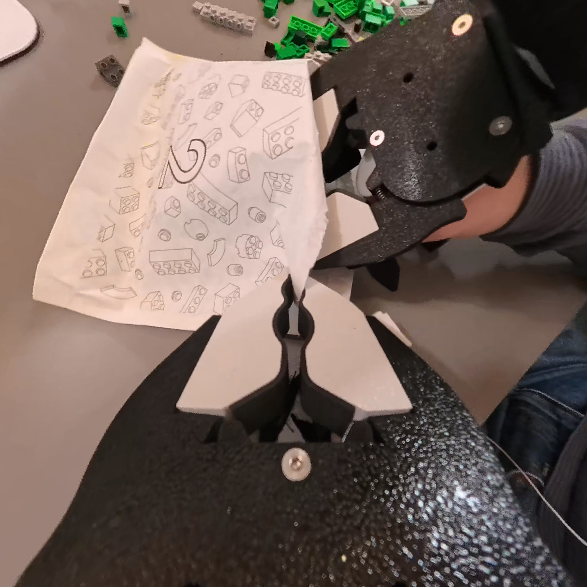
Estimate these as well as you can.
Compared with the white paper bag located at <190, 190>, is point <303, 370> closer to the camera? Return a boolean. True
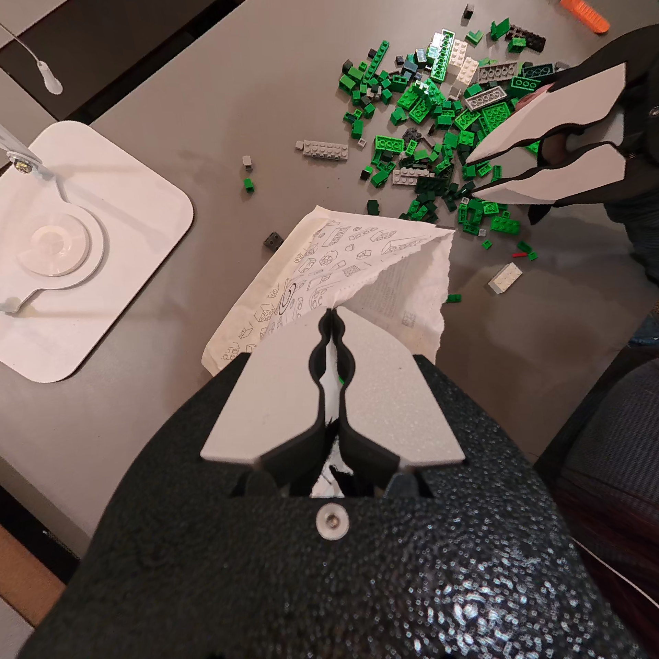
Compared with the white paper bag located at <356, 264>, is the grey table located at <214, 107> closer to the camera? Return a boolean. False
